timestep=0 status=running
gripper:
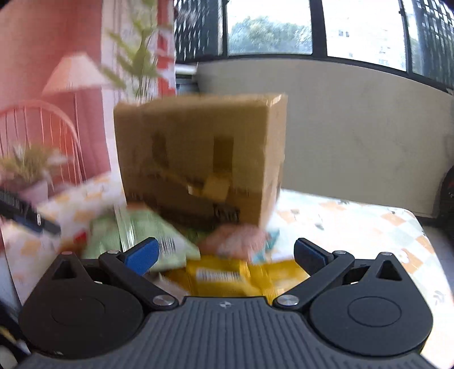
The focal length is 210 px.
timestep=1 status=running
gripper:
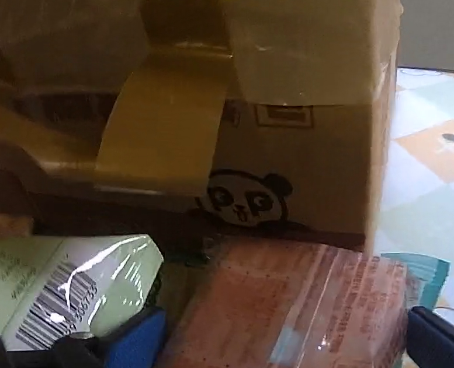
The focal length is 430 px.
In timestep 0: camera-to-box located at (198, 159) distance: 29.5 cm.
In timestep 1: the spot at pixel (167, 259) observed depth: 21.3 cm.
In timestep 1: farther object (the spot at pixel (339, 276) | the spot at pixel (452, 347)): The spot at pixel (339, 276).
